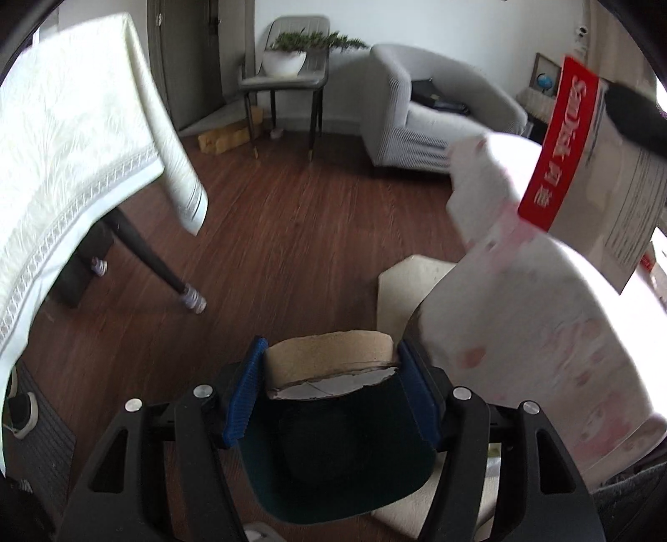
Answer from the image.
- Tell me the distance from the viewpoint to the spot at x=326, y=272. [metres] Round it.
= 0.77
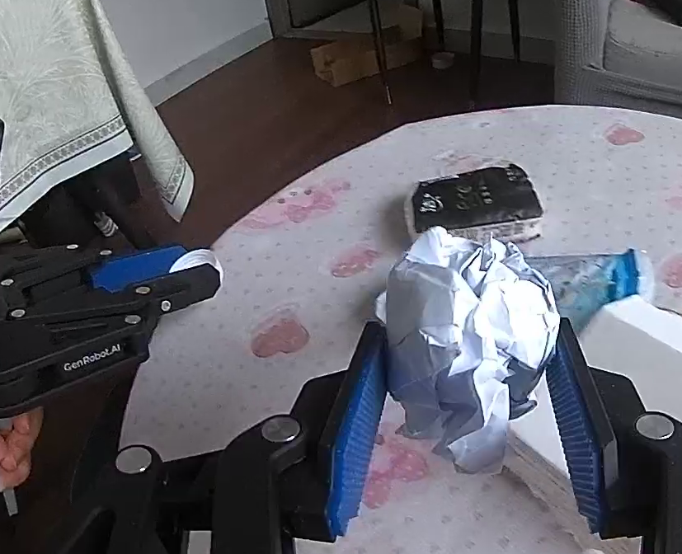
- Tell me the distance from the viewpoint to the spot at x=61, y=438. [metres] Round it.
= 0.89
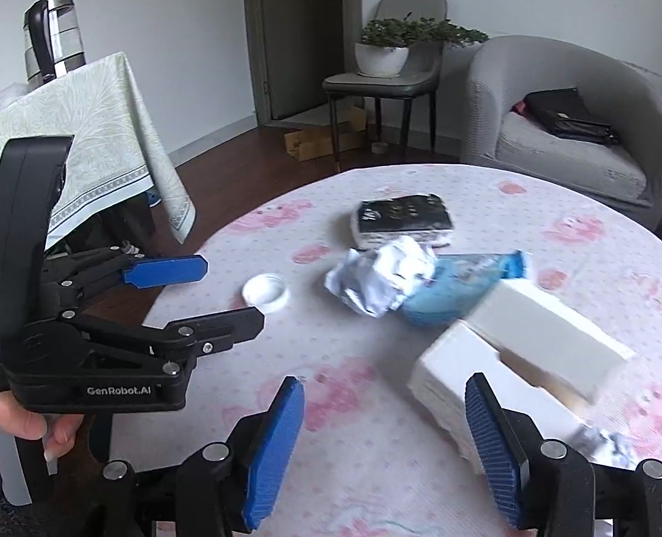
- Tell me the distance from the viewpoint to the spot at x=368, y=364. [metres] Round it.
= 0.20
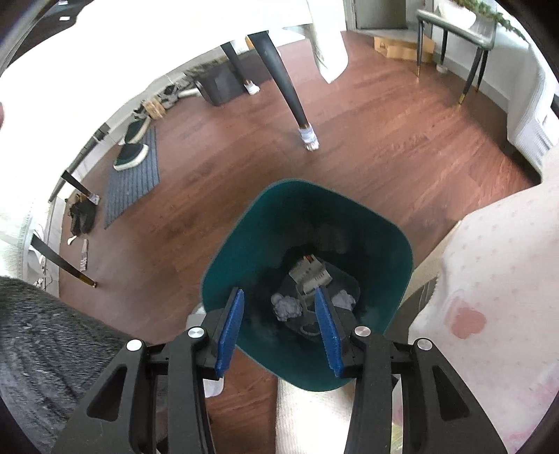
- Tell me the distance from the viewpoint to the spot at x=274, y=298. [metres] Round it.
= 0.50
